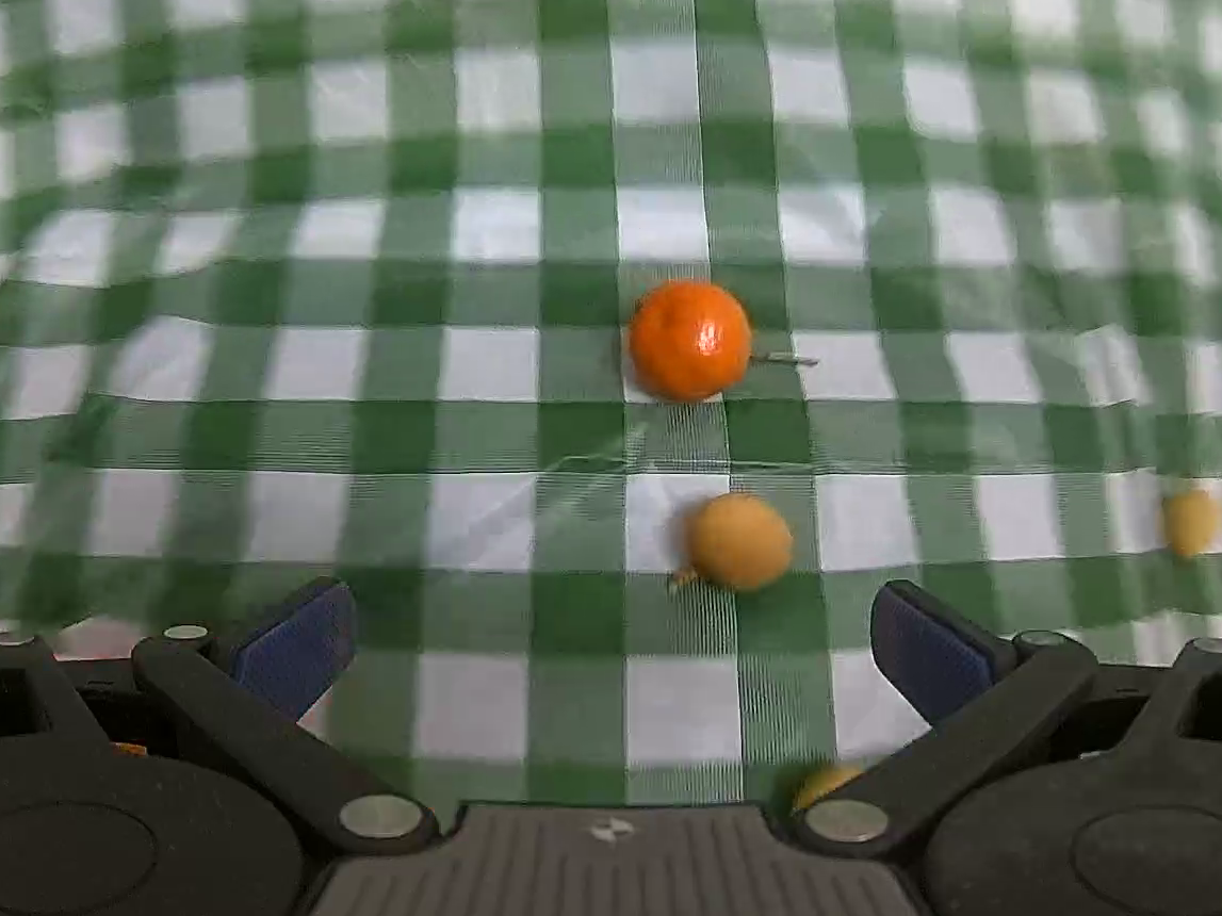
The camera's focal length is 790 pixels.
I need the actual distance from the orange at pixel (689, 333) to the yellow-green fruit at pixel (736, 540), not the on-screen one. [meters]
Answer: 0.065
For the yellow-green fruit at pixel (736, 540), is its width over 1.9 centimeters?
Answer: yes
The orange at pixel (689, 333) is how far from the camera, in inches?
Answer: 9.5
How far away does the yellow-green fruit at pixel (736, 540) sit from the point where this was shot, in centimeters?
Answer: 22.2
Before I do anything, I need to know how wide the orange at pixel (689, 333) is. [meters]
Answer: 0.039
